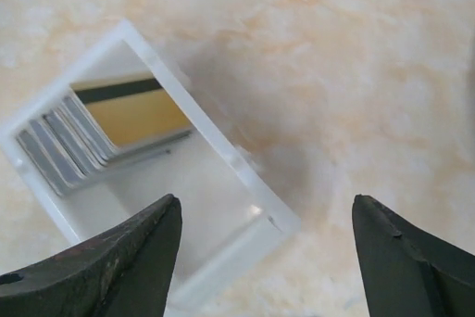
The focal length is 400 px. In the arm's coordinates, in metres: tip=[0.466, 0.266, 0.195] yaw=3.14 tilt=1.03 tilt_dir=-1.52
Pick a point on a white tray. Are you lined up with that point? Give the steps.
White tray: at (198, 173)
Spot straight below the gripper: (288, 205)
Offset right in the picture ≈ -0.076 m
Offset up in the picture ≈ 0.025 m
Picture right, in the arm's axes = (cos(yaw), sin(yaw)) = (cos(3.14), sin(3.14)) = (-1.000, 0.002)
Picture up, in the arm's axes = (-sin(yaw), cos(yaw)) = (-0.002, -1.000)
Move = offset right × picture right + offset up × picture up = -0.076 × (-1.000, 0.002) + 0.025 × (-0.002, -1.000) = (0.076, -0.025) m
Goal = tip + move = (0.466, 0.266) + (0.076, -0.025) = (0.542, 0.241) m
Length of the move = √(0.076² + (-0.025)²) = 0.080 m
Lined up (within 0.02 m)? 0.080 ≥ 0.02, so no
